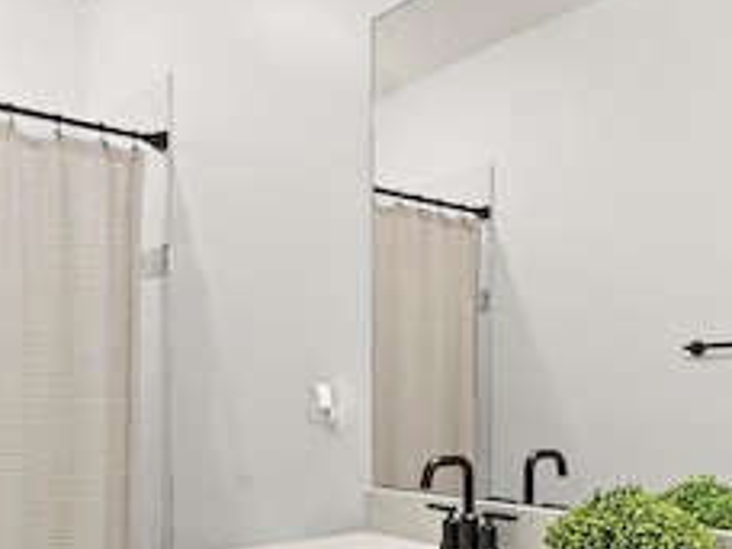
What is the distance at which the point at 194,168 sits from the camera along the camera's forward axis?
2599 millimetres

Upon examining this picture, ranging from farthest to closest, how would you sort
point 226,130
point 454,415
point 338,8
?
point 226,130 → point 338,8 → point 454,415

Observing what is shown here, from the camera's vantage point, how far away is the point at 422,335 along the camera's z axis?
1.81 m

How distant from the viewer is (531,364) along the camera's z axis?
156 centimetres

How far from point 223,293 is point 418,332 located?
0.80 metres

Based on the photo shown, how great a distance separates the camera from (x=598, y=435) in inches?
56.3

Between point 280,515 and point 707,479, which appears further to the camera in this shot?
point 280,515

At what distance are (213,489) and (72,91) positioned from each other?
1.66m

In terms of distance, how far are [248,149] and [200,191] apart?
0.90ft

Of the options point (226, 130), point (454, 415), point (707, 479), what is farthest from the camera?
point (226, 130)

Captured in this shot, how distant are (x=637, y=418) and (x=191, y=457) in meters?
1.52

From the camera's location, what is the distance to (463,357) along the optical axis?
1.71m

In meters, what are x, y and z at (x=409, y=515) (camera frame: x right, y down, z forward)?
(0.10, 0.52, 1.78)

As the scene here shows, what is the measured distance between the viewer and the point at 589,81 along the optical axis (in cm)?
151

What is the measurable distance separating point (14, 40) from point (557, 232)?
2341 mm

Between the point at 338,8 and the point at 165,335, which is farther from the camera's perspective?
the point at 165,335

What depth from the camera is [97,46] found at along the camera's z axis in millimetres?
3216

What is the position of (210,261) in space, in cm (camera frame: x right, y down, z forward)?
(-43, -2, 250)

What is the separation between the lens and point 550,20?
161 cm

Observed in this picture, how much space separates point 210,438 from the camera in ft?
7.94

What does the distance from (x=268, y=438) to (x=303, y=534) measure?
286 mm

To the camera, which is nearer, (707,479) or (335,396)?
(707,479)

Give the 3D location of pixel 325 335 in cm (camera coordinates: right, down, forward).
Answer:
(-9, 16, 204)
